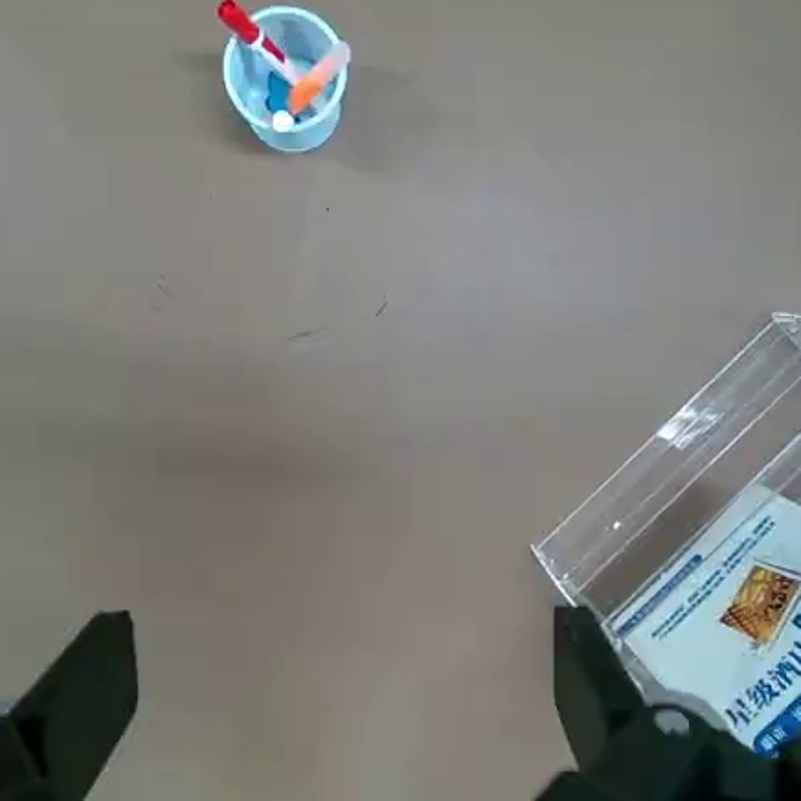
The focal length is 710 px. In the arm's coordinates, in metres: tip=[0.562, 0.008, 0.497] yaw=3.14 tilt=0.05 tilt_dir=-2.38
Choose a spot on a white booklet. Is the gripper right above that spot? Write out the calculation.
White booklet: at (789, 621)
Where the gripper would land: (364, 379)
Gap right in the image ≈ 0.287 m
Gap up in the image ≈ -0.152 m
Image right, in the arm's axes = (cos(yaw), sin(yaw)) = (cos(3.14), sin(3.14)) = (-1.000, 0.002)
Image up, in the arm's axes = (-sin(yaw), cos(yaw)) = (-0.002, -1.000)
Move = gap right × image right + gap up × image up = 0.287 × (-1.000, 0.002) + (-0.152) × (-0.002, -1.000) = (-0.287, 0.153) m
New position = tip + move = (0.562, 0.008) + (-0.287, 0.153) = (0.275, 0.161) m
Length of the move = √((-0.287)² + 0.153²) = 0.325 m
Lined up (within 0.02 m)? 0.325 ≥ 0.02, so no
